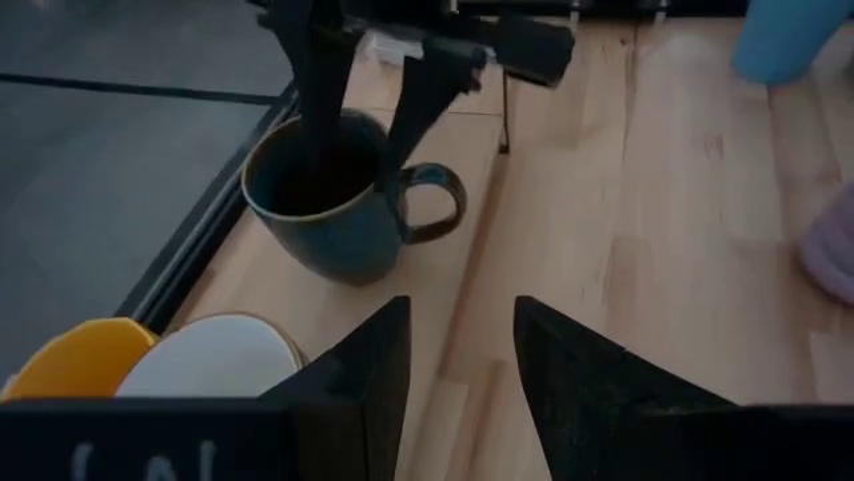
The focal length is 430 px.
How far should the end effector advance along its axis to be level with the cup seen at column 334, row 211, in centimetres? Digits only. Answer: 14.5
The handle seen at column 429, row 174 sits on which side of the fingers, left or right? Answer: left
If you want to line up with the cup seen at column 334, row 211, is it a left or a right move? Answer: left
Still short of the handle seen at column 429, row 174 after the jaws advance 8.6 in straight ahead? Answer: no
